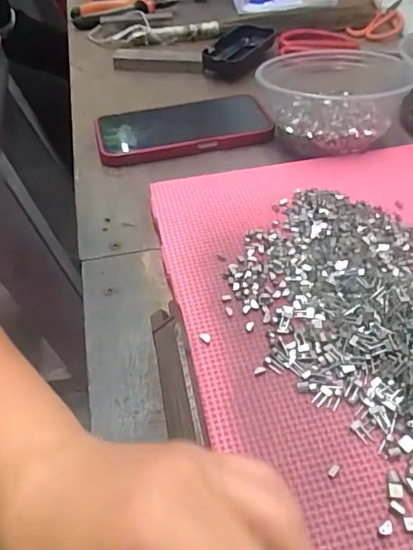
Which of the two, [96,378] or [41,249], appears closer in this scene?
[96,378]

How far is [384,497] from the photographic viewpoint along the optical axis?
22.5 cm

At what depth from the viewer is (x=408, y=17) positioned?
66.6 centimetres

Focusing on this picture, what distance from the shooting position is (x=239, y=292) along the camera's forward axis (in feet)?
1.013

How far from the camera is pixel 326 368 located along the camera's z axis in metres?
0.270

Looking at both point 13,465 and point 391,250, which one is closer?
point 13,465

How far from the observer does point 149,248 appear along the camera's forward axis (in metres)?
0.362

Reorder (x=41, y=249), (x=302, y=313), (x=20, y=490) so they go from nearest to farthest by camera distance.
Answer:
(x=20, y=490) < (x=302, y=313) < (x=41, y=249)

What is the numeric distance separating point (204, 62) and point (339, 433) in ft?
1.502

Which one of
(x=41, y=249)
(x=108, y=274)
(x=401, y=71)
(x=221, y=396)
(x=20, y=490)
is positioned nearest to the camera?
(x=20, y=490)

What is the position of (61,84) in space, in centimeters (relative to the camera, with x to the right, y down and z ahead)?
(-27.7, -36.3, 90.4)

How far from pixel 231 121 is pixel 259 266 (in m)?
0.225

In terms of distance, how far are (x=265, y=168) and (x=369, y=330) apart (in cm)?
18.3

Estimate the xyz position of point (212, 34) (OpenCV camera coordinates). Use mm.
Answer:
(8, -320, 632)

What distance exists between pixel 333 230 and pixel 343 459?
15.4 cm

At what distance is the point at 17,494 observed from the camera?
0.590 ft

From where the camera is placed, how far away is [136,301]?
0.327 meters

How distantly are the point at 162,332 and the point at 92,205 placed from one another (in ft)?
0.519

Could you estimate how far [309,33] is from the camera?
0.612 m

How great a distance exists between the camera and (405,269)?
1.045 ft

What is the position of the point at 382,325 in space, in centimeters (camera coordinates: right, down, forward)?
(10.2, 2.9, 28.0)

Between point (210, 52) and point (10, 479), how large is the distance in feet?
1.741

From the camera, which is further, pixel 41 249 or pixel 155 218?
pixel 41 249
